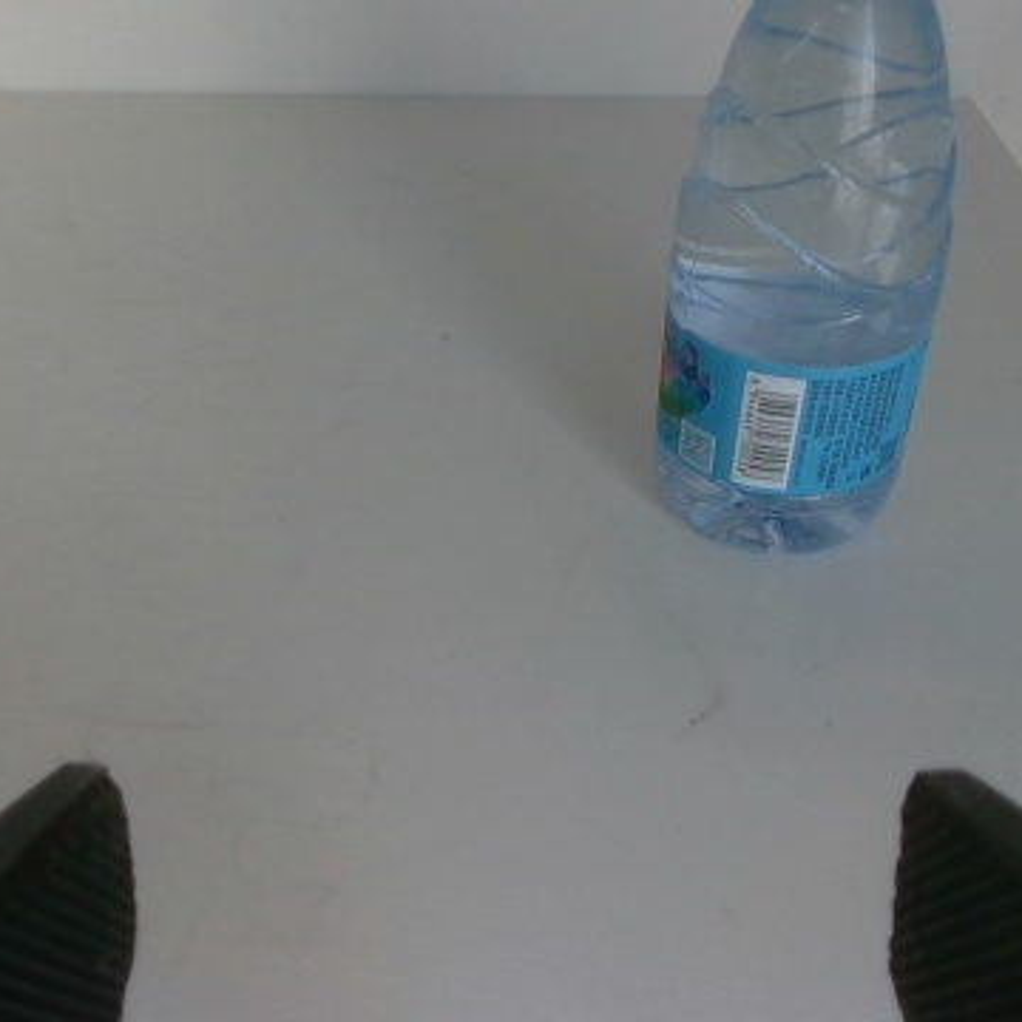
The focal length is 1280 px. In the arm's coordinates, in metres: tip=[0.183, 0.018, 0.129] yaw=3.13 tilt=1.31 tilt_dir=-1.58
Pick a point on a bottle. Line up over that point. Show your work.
Bottle: at (816, 188)
Where the gripper would land: below the image
Gap right in the image ≈ 0.074 m
Gap up in the image ≈ 0.197 m
Image right, in the arm's axes = (cos(yaw), sin(yaw)) = (cos(3.13), sin(3.13)) = (-1.000, 0.012)
Image up, in the arm's axes = (-sin(yaw), cos(yaw)) = (-0.012, -1.000)
Move = gap right × image right + gap up × image up = 0.074 × (-1.000, 0.012) + 0.197 × (-0.012, -1.000) = (-0.076, -0.196) m
Target = tip + move = (0.183, 0.018) + (-0.076, -0.196) = (0.107, -0.178) m
Length of the move = √((-0.076)² + (-0.196)²) = 0.210 m
Lined up already (within 0.02 m)? 0.210 ≥ 0.02, so no
